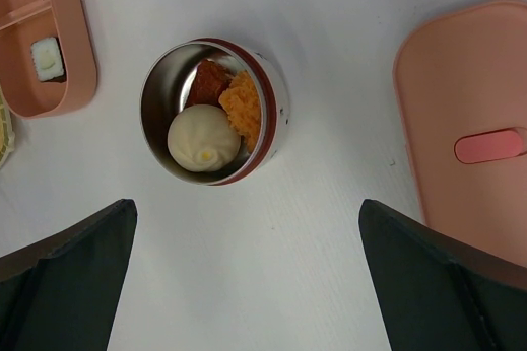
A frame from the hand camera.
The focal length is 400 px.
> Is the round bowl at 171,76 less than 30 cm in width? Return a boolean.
true
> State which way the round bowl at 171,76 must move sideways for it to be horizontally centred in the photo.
right
